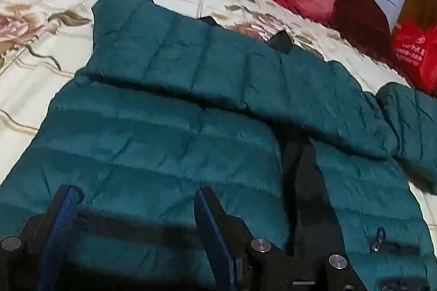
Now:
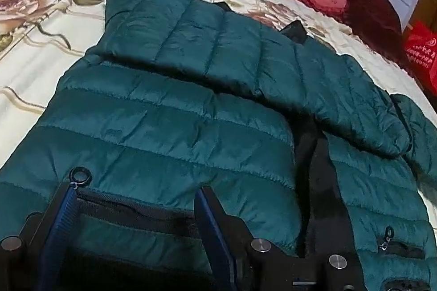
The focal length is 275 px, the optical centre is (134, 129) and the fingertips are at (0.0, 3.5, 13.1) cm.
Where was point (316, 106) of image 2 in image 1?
[302, 115]
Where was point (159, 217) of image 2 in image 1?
[151, 228]
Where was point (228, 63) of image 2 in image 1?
[213, 79]
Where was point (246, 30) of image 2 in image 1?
[232, 44]
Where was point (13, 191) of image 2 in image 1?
[10, 211]
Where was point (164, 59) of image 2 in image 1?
[151, 78]
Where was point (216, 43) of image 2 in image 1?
[201, 59]
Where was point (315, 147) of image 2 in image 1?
[301, 154]
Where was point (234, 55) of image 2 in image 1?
[220, 70]
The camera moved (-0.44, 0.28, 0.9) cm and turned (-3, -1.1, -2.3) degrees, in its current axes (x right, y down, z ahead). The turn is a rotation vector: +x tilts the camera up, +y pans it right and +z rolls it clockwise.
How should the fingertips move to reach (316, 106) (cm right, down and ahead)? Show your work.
Match in image 1: (302, 115)
Lens distortion: too large to triangulate
Depth ≈ 22.6 cm
Right of the camera ≈ 17.9 cm
Down from the camera ≈ -2.3 cm
Offset = (right, down, depth) − fingertips = (17.9, -2.3, 22.6) − (0.0, 3.5, 13.1) = (17.9, -5.8, 9.5) cm
Would the fingertips close on that exact spot? no
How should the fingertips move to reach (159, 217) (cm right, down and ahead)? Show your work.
Match in image 1: (151, 228)
Lens distortion: small
With the camera's turn undone = (151, 228) rotated by (3, 1.1, 2.3) degrees = (152, 213)
Parallax in x = 152 − 159 = -7 px, too small to triangulate
Depth ≈ 15.5 cm
Right of the camera ≈ 1.5 cm
Down from the camera ≈ 5.2 cm
Offset = (right, down, depth) − fingertips = (1.5, 5.2, 15.5) − (0.0, 3.5, 13.1) = (1.5, 1.7, 2.4) cm
Would the fingertips close on that exact spot? no
